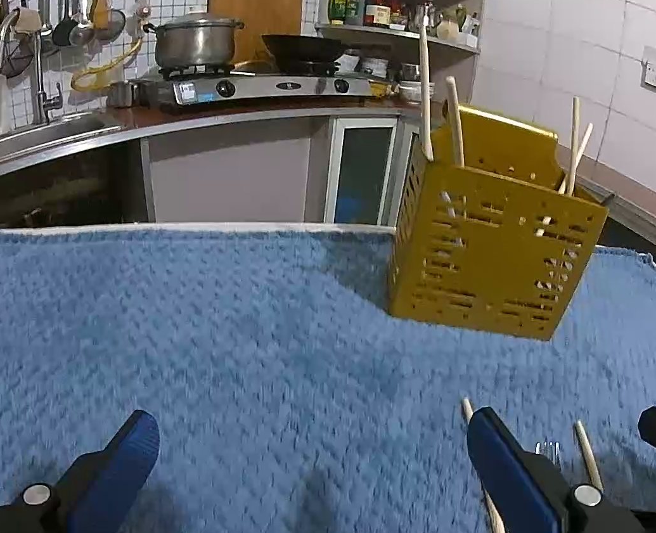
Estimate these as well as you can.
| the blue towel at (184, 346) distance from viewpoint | 25.4 cm |
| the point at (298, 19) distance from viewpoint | 148.4 cm |
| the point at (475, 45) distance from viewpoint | 153.8 cm |
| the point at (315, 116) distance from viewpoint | 120.1 cm |
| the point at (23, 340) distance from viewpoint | 23.0 cm |
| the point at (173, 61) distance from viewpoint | 97.0 cm |
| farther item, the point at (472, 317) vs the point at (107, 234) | the point at (107, 234) |
